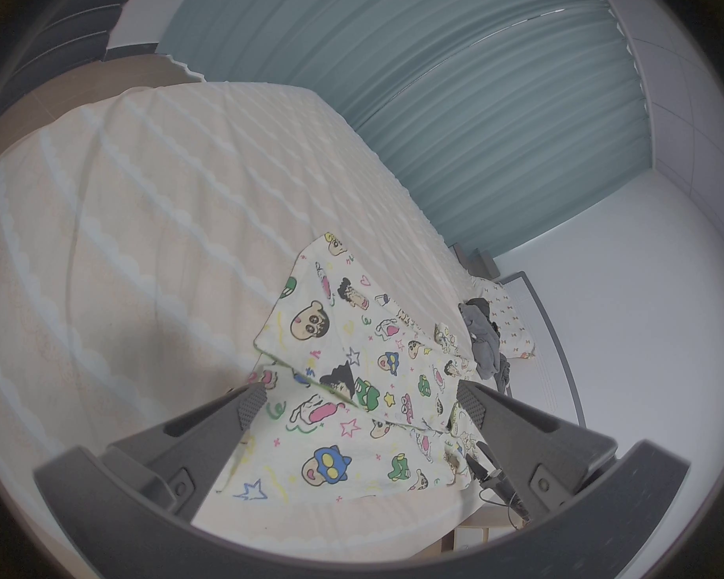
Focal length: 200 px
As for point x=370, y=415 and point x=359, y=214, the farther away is point x=359, y=214.
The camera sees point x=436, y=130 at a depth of one hundred four centimetres.
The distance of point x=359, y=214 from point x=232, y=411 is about forty-seven centimetres.
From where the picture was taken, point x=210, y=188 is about twenty centimetres away.
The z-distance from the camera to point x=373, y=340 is thirty-one centimetres.
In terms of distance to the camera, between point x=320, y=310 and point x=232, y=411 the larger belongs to point x=320, y=310.
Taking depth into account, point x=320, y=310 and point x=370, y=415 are fourteen centimetres apart.
